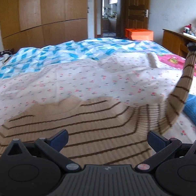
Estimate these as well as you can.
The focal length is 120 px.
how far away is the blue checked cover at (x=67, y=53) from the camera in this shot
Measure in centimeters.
roughly 72.0 cm
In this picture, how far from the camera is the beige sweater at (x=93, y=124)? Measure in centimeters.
roughly 29.3 cm
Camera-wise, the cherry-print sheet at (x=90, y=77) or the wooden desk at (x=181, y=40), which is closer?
the cherry-print sheet
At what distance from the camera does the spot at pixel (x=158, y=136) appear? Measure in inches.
roughly 4.0 in
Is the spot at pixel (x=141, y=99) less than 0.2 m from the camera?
no
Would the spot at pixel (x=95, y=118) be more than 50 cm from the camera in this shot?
no
